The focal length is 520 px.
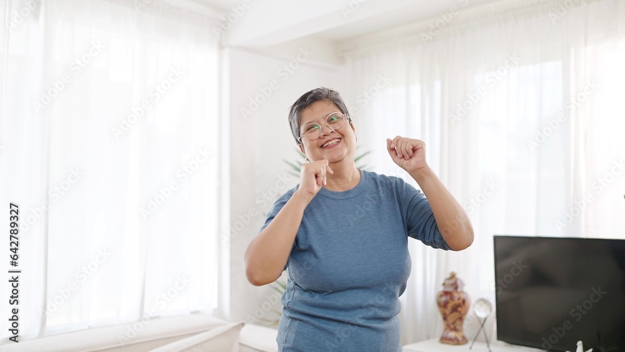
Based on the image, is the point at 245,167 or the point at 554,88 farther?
the point at 245,167

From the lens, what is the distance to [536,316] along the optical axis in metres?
2.82

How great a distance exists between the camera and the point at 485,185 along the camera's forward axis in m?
3.37

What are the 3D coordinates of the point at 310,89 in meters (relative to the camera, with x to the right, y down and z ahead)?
(-0.02, -0.68, 4.12)

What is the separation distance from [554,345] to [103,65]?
9.49 feet

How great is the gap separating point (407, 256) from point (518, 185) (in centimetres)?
213

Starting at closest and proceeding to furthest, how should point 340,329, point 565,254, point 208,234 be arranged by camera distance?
point 340,329 < point 565,254 < point 208,234

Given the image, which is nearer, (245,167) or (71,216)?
(71,216)

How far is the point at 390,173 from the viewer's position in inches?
155

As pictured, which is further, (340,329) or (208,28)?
(208,28)

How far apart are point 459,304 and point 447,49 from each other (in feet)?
5.59

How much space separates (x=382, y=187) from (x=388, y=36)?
2843 mm

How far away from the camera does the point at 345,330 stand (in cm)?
128

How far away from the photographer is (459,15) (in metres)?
3.54

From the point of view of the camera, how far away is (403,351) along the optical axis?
128 inches

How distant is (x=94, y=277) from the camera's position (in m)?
2.88

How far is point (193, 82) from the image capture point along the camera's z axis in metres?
3.42

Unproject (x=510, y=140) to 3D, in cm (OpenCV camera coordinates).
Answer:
(124, -22, 328)

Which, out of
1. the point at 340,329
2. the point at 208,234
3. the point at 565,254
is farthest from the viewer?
the point at 208,234

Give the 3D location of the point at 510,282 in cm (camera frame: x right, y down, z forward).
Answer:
(110, 59, 292)

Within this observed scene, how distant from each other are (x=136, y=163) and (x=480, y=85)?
2.23 metres

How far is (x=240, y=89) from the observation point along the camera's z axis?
3660 mm

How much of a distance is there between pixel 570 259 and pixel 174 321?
2.03 metres
